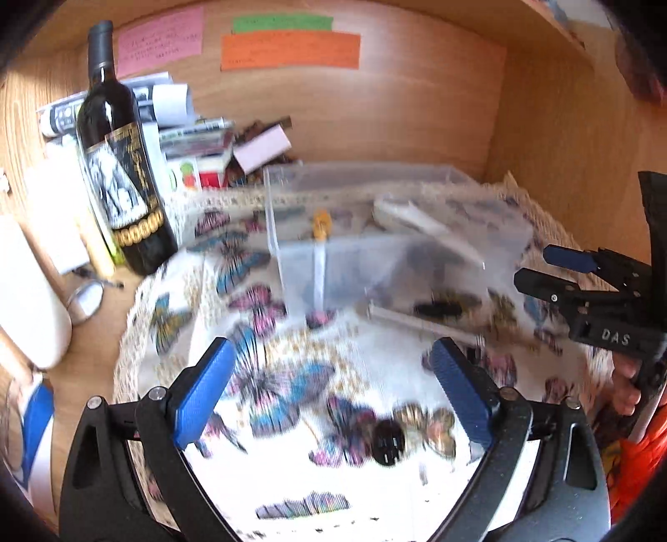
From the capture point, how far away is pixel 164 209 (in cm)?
24.2

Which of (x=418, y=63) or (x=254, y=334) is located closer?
(x=254, y=334)

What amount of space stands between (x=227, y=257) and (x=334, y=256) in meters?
0.135

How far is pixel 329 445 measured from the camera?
13.0 cm

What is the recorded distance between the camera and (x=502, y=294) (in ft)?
0.770

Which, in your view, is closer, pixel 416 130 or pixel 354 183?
pixel 354 183

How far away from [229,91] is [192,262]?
258 mm

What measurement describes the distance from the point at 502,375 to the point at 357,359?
123mm

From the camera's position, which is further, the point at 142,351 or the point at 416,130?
the point at 416,130

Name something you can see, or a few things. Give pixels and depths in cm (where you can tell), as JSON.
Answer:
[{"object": "butterfly-print cloth", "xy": [292, 375], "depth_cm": 16.6}, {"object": "dark wine bottle", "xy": [121, 175]}]

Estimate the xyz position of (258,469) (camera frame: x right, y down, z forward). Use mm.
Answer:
(-44, 118, 113)

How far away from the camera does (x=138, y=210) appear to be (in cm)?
19.2

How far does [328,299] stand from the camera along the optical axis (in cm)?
19.9

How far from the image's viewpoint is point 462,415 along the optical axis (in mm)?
72

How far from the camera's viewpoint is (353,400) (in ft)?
0.507

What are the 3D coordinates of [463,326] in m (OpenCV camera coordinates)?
(0.115, 0.050, 0.202)

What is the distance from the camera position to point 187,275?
0.226 meters

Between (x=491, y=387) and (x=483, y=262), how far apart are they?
22.7cm
